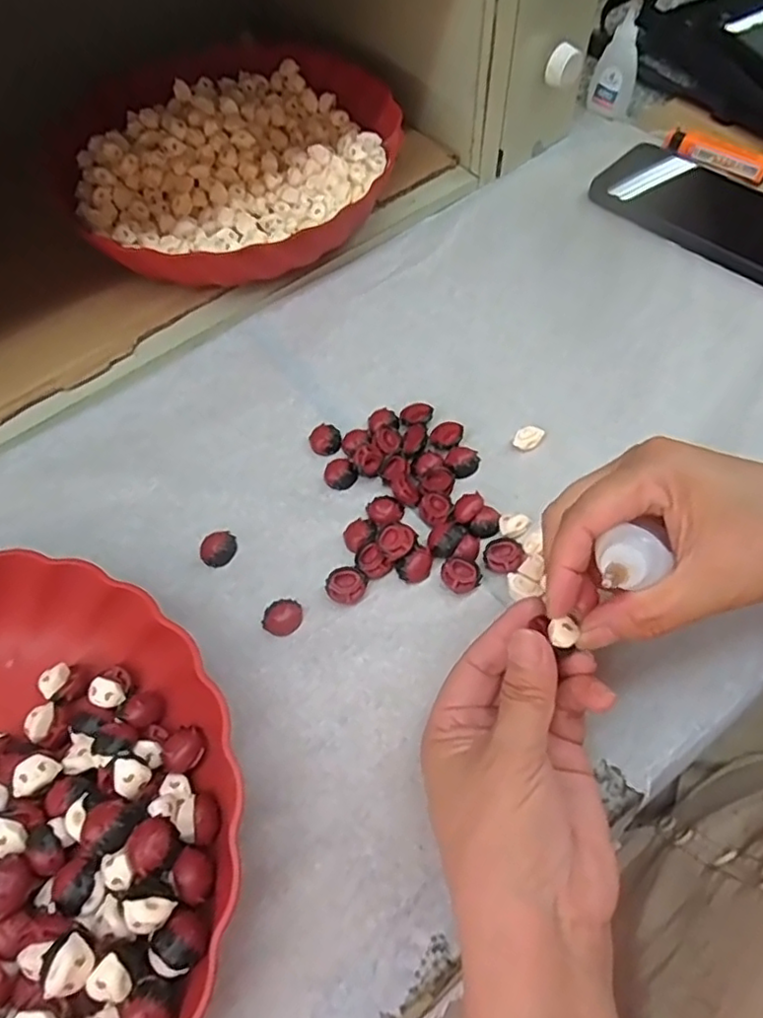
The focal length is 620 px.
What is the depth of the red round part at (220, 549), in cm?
33.9
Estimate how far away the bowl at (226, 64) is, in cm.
46.1
